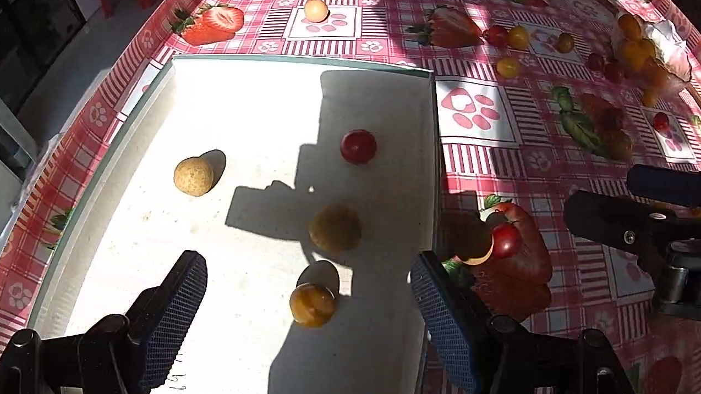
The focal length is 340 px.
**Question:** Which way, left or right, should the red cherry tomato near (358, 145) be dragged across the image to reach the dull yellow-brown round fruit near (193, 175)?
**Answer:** left

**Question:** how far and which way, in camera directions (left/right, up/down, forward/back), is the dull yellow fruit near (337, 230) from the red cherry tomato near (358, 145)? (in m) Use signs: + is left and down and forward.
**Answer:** (0.016, 0.044, -0.036)

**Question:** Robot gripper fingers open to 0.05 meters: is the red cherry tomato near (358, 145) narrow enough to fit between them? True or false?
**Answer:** True

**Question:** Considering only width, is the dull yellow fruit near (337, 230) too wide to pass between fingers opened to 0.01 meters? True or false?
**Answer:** True

